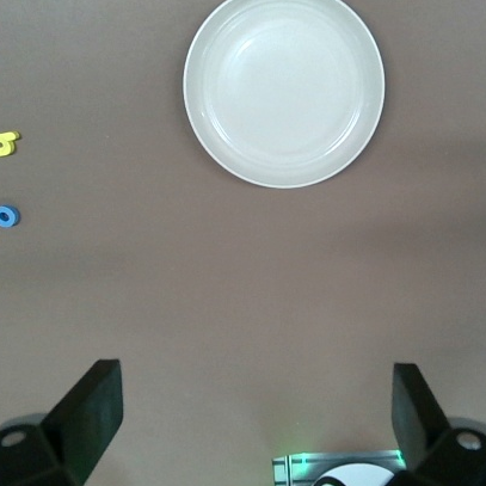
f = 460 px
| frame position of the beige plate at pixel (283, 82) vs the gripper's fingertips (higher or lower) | higher |
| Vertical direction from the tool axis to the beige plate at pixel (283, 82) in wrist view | up |
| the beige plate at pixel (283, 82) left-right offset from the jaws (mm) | right: 5 |
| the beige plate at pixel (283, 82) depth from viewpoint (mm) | 473 |
